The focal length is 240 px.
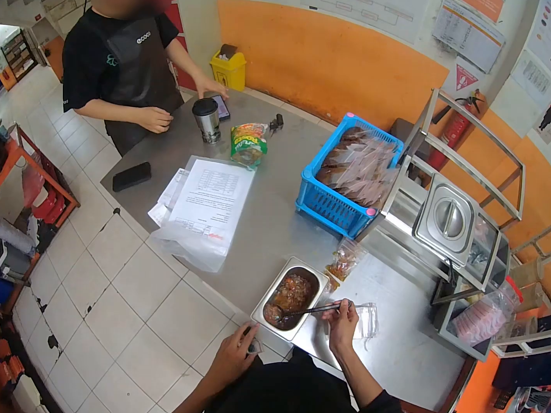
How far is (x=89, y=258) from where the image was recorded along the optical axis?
133.9 cm

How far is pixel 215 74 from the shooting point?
2.045 m

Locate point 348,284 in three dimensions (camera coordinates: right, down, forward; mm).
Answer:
(208, 218, 626)

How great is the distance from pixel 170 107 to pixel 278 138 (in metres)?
0.475

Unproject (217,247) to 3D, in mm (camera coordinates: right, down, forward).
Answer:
(-158, 112, 633)

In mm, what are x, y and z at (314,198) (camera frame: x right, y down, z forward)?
(119, -26, 733)

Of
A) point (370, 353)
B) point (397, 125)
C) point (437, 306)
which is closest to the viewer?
point (370, 353)

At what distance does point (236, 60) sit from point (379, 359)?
7.489 ft

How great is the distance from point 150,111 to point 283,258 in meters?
0.662

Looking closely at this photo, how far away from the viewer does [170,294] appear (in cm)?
127.1

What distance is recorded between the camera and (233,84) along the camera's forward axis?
6.826 ft

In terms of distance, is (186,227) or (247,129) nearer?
(186,227)

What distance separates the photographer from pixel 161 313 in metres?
1.212

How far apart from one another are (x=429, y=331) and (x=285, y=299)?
48.3cm

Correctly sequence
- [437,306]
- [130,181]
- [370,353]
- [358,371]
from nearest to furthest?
[358,371] < [370,353] < [437,306] < [130,181]

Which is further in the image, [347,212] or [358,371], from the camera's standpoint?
[347,212]

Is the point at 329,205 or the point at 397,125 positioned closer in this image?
the point at 329,205

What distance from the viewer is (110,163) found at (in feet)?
5.516

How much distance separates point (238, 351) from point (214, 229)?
358mm

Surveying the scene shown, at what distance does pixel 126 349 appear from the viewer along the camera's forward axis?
1048 mm

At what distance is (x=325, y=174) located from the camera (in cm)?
59.6

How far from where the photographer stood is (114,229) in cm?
147.7

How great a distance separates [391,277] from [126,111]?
1.033 metres
